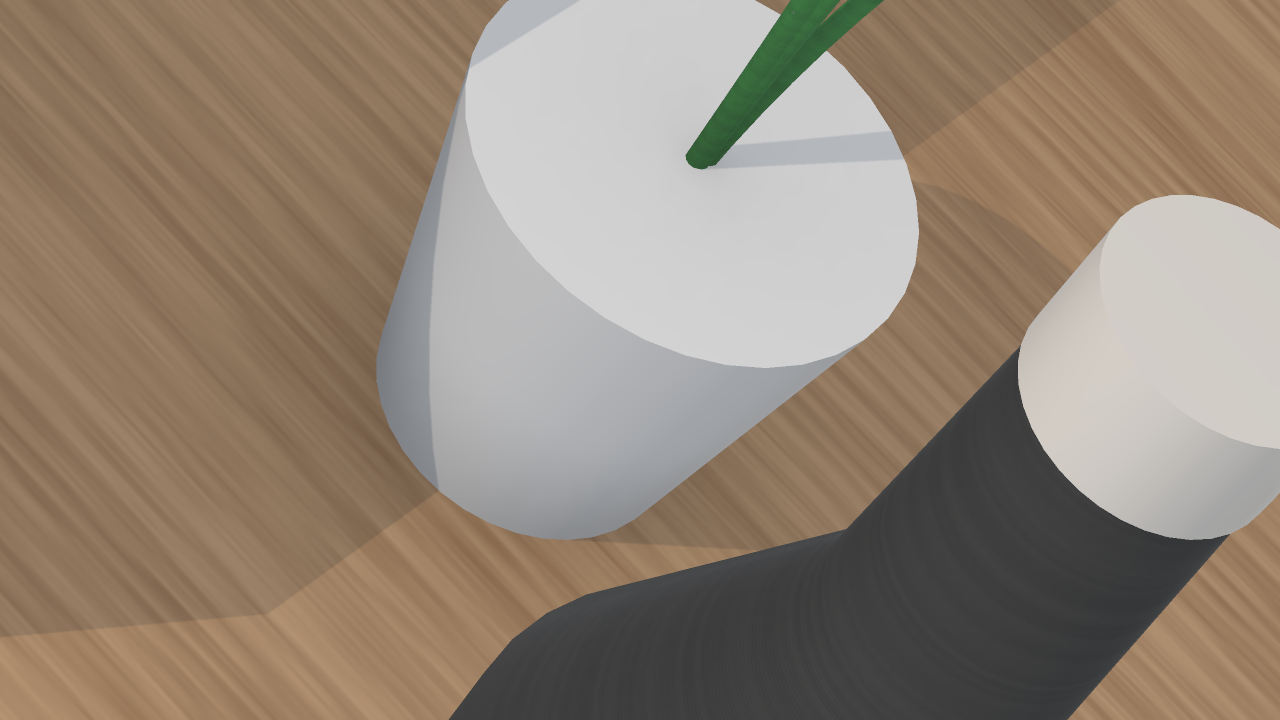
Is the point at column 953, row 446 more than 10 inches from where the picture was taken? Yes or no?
yes
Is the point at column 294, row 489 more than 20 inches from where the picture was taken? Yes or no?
yes
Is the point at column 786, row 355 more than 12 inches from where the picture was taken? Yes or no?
yes
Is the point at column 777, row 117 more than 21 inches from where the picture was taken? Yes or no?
yes
